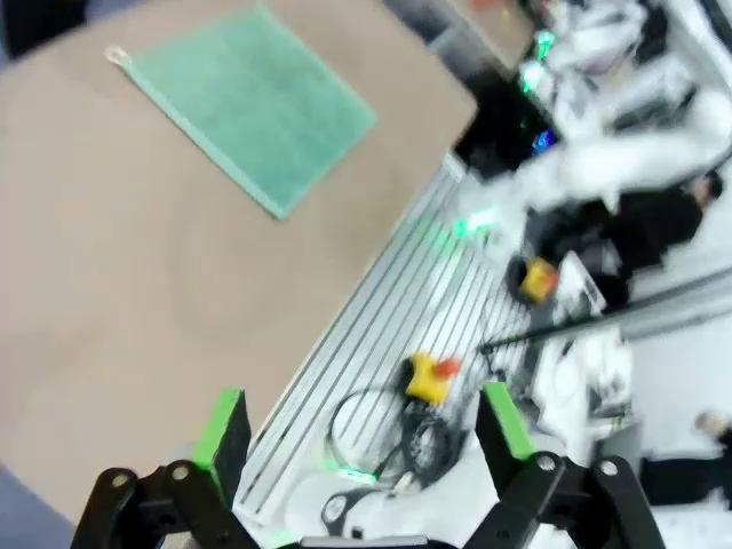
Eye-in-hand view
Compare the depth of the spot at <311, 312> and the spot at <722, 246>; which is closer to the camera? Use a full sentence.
For the spot at <311, 312> versus the spot at <722, 246>, closer to the camera is the spot at <311, 312>.

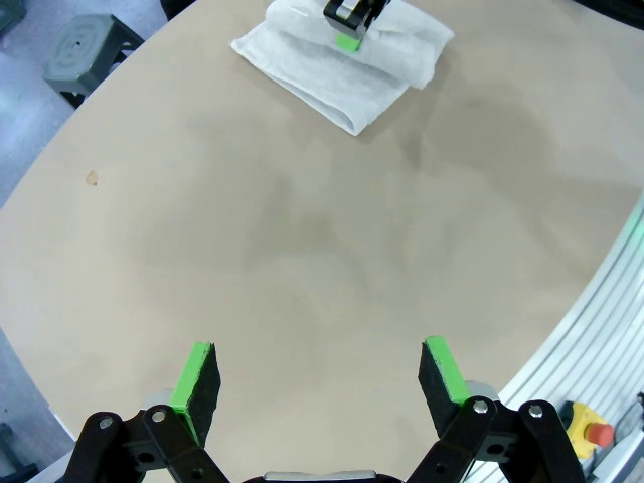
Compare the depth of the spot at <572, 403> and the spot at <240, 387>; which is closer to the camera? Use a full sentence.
For the spot at <572, 403> versus the spot at <240, 387>, closer to the camera is the spot at <240, 387>.

